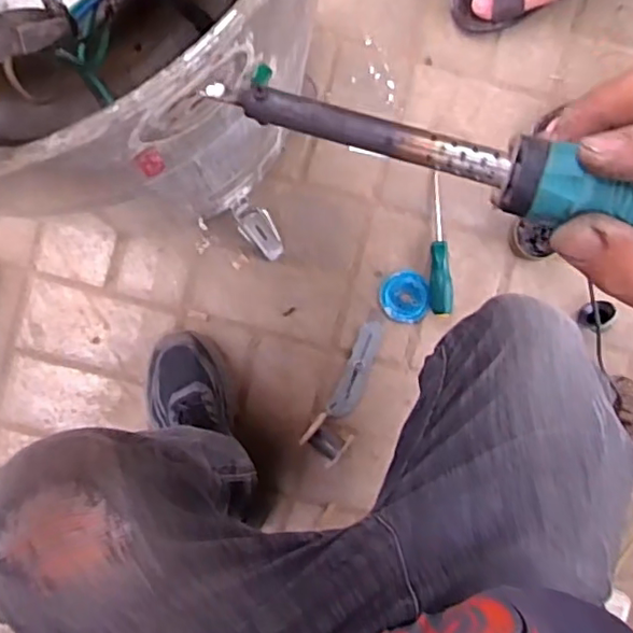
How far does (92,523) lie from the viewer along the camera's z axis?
1.169 feet

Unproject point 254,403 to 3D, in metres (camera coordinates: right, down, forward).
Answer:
(-0.082, 0.114, 0.853)

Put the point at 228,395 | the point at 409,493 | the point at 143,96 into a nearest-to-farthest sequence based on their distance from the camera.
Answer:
1. the point at 143,96
2. the point at 409,493
3. the point at 228,395

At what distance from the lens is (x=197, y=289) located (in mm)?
844

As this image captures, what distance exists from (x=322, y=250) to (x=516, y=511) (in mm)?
430

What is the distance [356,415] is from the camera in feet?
2.821

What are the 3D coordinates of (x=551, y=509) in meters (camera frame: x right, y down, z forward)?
(0.200, 0.165, 0.551)

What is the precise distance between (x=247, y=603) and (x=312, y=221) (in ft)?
1.716

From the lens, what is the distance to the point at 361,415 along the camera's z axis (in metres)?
0.857

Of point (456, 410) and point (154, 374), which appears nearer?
point (456, 410)

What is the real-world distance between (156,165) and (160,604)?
0.254m

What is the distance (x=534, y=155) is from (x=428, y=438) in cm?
41.5

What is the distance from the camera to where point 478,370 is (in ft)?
2.023

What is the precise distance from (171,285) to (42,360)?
19.2 centimetres

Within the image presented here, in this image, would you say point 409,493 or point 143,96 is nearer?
point 143,96

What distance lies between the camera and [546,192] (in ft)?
0.681

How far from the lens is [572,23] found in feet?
2.807

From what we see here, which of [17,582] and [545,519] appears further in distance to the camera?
[545,519]

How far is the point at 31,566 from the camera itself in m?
0.349

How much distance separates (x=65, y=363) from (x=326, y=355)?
0.340 metres

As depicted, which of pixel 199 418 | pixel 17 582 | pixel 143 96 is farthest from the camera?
pixel 199 418

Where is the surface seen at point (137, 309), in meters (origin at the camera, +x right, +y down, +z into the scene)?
(-0.233, -0.009, 0.840)

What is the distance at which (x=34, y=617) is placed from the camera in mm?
351
